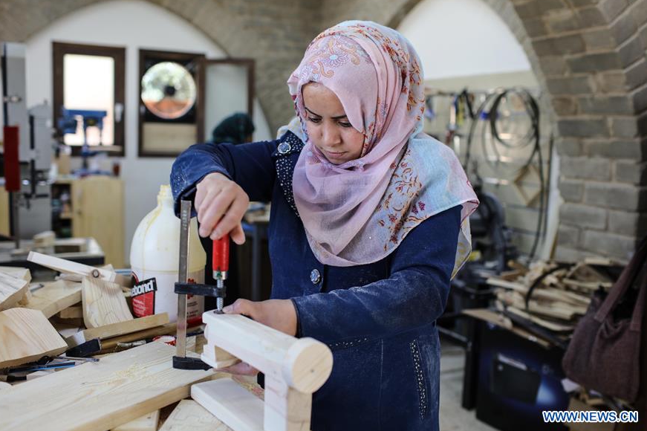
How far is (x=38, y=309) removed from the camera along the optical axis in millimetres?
1292

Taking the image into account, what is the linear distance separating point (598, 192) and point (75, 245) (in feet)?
9.21

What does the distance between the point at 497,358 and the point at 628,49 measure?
172 cm

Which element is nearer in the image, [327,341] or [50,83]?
[327,341]

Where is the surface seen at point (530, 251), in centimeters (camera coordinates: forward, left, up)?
(496, -176, -31)

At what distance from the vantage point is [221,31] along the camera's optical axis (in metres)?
7.42

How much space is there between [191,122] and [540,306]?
5496 mm

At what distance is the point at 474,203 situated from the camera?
1.25 metres

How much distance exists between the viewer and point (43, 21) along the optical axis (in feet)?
21.1

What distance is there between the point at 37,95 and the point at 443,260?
662 centimetres

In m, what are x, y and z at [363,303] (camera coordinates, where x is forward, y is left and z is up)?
(0.99, -0.07, -0.15)

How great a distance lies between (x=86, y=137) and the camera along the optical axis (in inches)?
261

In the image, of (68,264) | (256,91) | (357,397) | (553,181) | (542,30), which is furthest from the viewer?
(256,91)

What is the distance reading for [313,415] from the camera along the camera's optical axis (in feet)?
3.95

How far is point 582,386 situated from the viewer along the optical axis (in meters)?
2.72

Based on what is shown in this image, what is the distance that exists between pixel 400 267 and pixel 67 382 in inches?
25.0

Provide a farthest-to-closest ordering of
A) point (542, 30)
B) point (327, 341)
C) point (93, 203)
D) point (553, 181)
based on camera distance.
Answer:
point (93, 203), point (553, 181), point (542, 30), point (327, 341)

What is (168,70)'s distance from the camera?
727 cm

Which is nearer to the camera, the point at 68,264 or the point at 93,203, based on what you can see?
the point at 68,264

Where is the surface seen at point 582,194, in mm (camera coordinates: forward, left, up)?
(3419, -1515, 124)

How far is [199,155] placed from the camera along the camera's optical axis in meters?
1.23

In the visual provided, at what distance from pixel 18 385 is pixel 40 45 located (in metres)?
6.51

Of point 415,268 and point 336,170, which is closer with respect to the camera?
point 415,268
